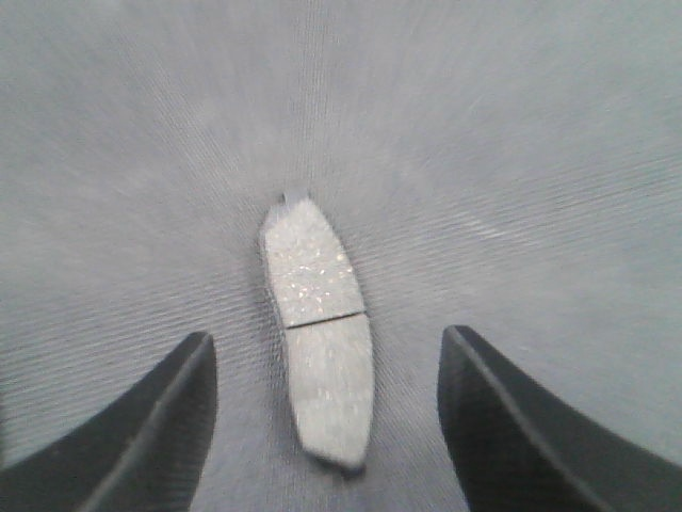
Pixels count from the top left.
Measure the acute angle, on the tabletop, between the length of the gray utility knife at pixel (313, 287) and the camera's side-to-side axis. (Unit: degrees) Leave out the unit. 78
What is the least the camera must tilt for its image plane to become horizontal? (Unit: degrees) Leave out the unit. 11
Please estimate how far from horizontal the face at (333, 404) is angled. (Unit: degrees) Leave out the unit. 4
